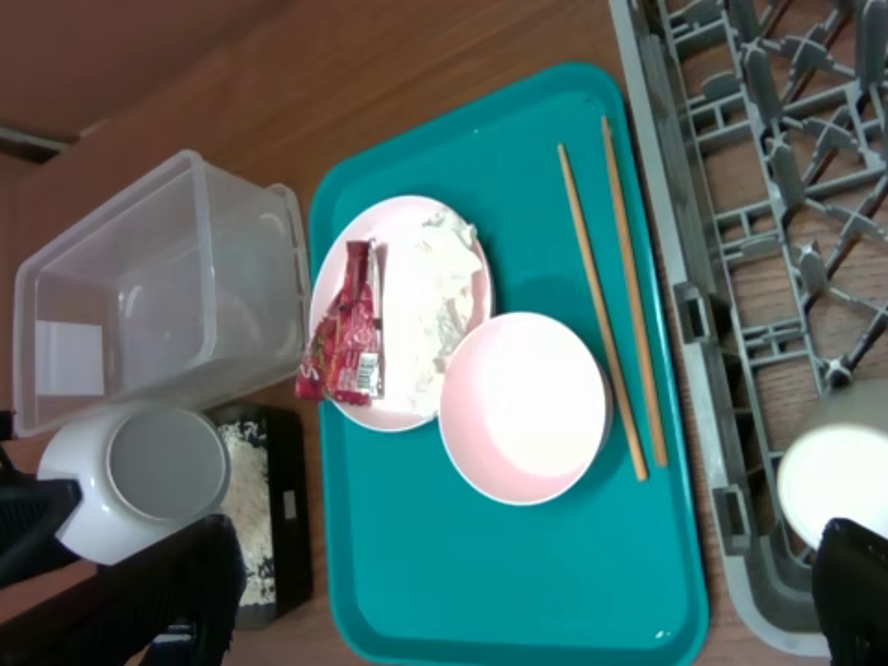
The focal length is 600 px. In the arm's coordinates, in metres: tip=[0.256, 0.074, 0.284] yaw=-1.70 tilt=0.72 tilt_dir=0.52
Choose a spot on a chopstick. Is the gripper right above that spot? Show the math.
Chopstick: at (565, 167)
Where the gripper would land: (733, 456)
Offset right in the picture ~ -0.123 m
Offset up in the picture ~ 0.191 m
Picture right, in the arm's axes = (cos(yaw), sin(yaw)) = (cos(-1.70), sin(-1.70)) = (-0.129, -0.992)
Picture up, in the arm's axes = (-sin(yaw), cos(yaw)) = (0.992, -0.129)
Move = offset right * picture right + offset up * picture up = -0.123 * (-0.129, -0.992) + 0.191 * (0.992, -0.129) = (0.205, 0.097) m
Target = tip + move = (0.256, 0.074) + (0.205, 0.097) = (0.461, 0.171) m
Length of the move = sqrt(0.205**2 + 0.097**2) = 0.227 m
Lined up (within 0.02 m)? 0.227 >= 0.02, so no
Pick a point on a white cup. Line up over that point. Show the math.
White cup: at (874, 470)
Where the gripper would land: (733, 456)
Offset right in the picture ~ 0.055 m
Offset up in the picture ~ -0.001 m
Picture right, in the arm's axes = (cos(yaw), sin(yaw)) = (cos(-1.70), sin(-1.70)) = (-0.129, -0.992)
Picture up, in the arm's axes = (-sin(yaw), cos(yaw)) = (0.992, -0.129)
Move = offset right * picture right + offset up * picture up = 0.055 * (-0.129, -0.992) + (-0.001) * (0.992, -0.129) = (-0.008, -0.054) m
Target = tip + move = (0.256, 0.074) + (-0.008, -0.054) = (0.248, 0.020) m
Length of the move = sqrt((-0.008)**2 + (-0.054)**2) = 0.055 m
Lined up to begin with (within 0.02 m)? 0.055 >= 0.02, so no
